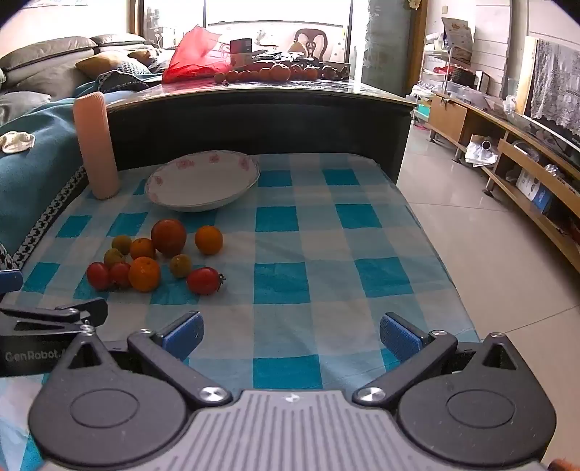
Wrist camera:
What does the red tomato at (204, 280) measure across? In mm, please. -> Roughly 31 mm
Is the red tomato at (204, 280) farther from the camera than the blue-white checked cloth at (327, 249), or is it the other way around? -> The blue-white checked cloth
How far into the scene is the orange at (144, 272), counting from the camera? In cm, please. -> Roughly 23.3 cm
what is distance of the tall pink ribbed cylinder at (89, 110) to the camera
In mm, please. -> Roughly 273 mm
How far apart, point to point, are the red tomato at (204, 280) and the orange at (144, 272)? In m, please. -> Roughly 0.062 m
